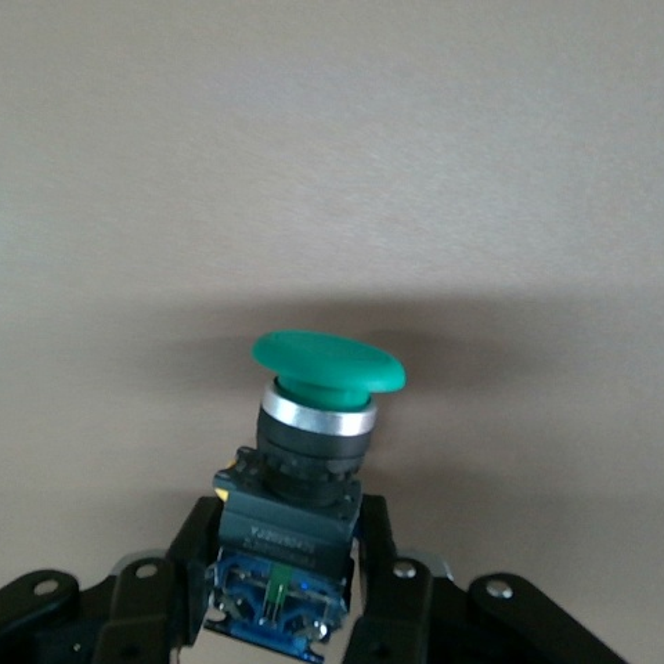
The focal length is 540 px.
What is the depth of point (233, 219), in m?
0.165
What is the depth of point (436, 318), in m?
0.161
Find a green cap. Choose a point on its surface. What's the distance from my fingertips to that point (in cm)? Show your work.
Where the fingertips would meet: pixel (293, 529), depth ≈ 16.4 cm
Green cap: pixel (329, 372), depth ≈ 13.0 cm
Ahead = object depth − fingertip depth = 13.0 − 16.4 = -3.4 cm
Right of the fingertips ≈ 1.1 cm
Down from the fingertips ≈ -5.0 cm
Total distance = √(ahead² + right² + down²) = √((-3.4)² + 1.1² + (-5.0)²) = 6.1 cm
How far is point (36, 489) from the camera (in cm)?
18.6
